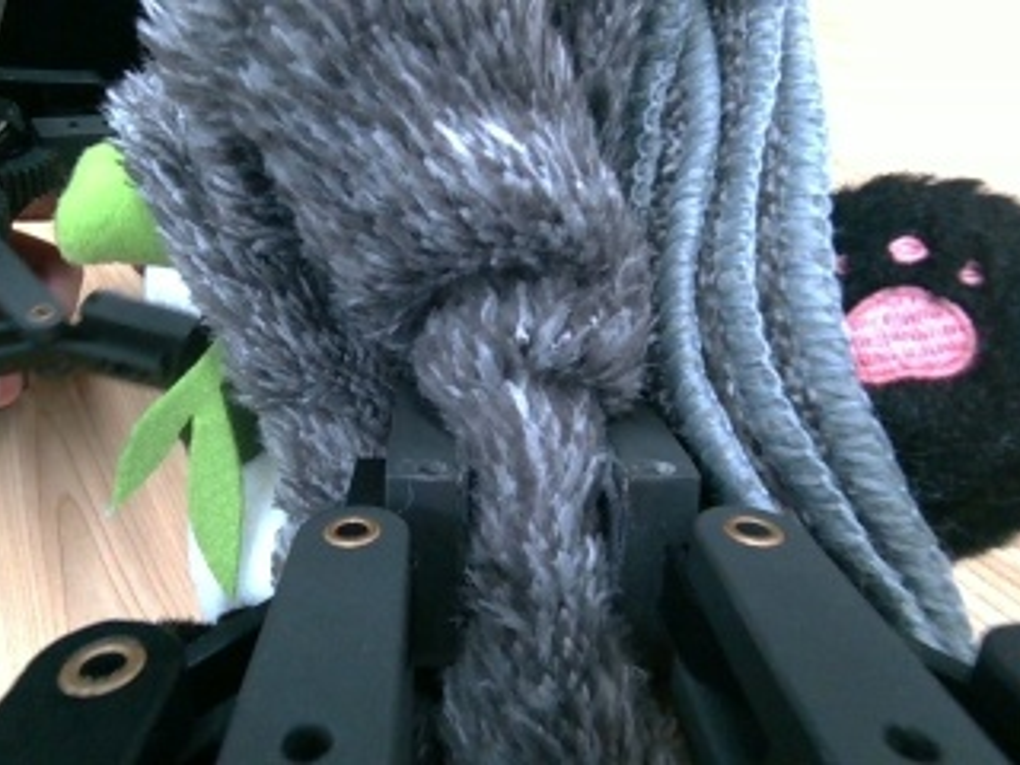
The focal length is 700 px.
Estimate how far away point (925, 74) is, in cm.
27.2
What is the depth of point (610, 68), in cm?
8.6
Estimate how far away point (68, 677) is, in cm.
5.4
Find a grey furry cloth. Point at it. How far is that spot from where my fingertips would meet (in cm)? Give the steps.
Where the fingertips would meet: pixel (509, 422), depth ≈ 11.2 cm
Grey furry cloth: pixel (447, 176), depth ≈ 7.4 cm
Ahead = object depth - fingertip depth = 7.4 - 11.2 = -3.8 cm
Right of the fingertips ≈ -1.0 cm
Down from the fingertips ≈ -2.8 cm
Distance = √(ahead² + right² + down²) = √((-3.8)² + (-1.0)² + (-2.8)²) = 4.8 cm
